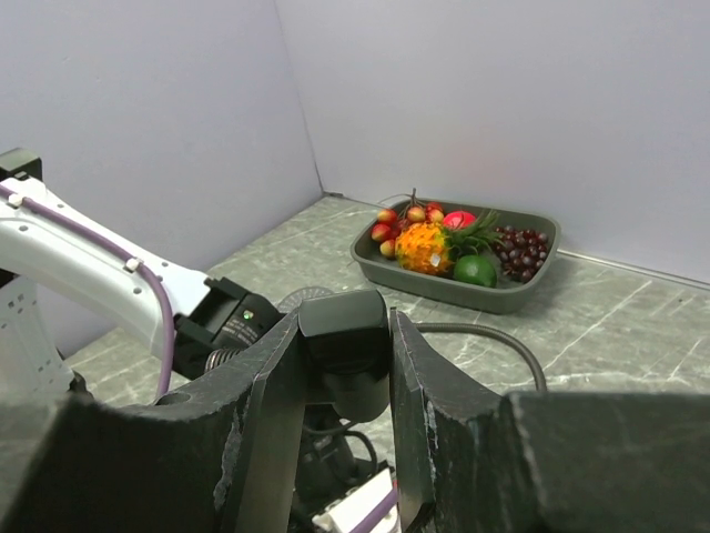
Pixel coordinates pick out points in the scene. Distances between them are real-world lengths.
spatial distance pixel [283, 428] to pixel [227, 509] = 3.3 centimetres.
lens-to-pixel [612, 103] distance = 65.1 centimetres.
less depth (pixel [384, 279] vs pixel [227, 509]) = Pixel [227, 509].
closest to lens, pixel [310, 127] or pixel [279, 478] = Pixel [279, 478].
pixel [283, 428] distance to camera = 10.0 centimetres.
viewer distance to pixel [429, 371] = 9.1 centimetres.
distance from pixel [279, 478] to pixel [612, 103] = 74.1 centimetres.
